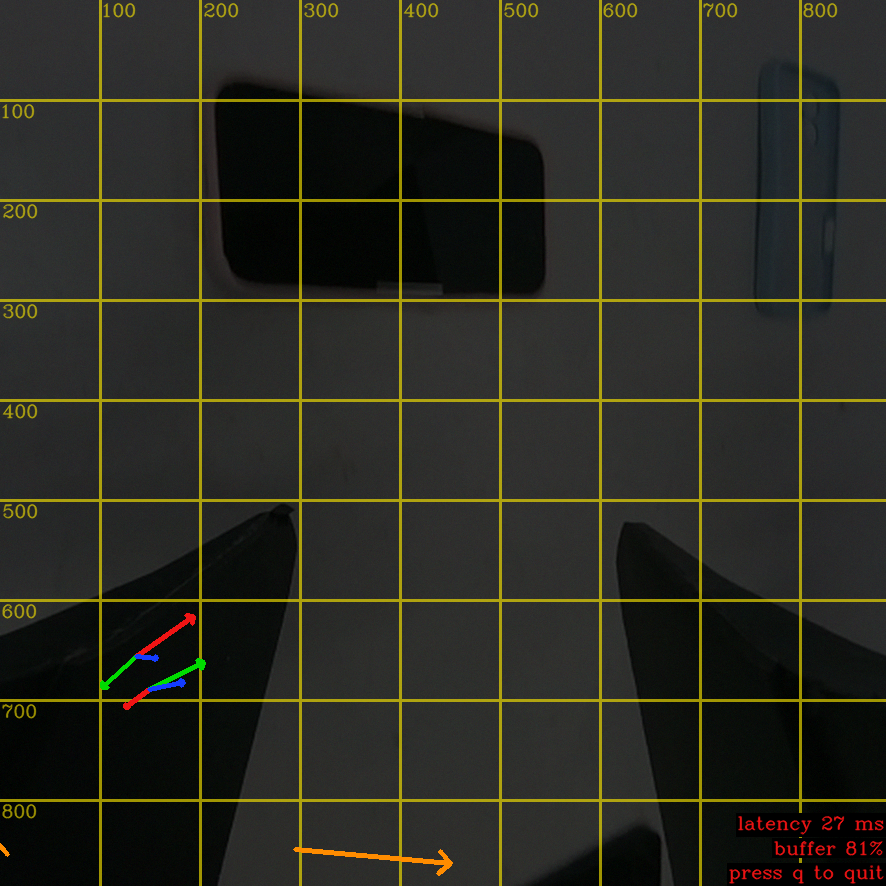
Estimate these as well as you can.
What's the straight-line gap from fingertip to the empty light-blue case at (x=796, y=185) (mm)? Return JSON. {"result_mm": 414}
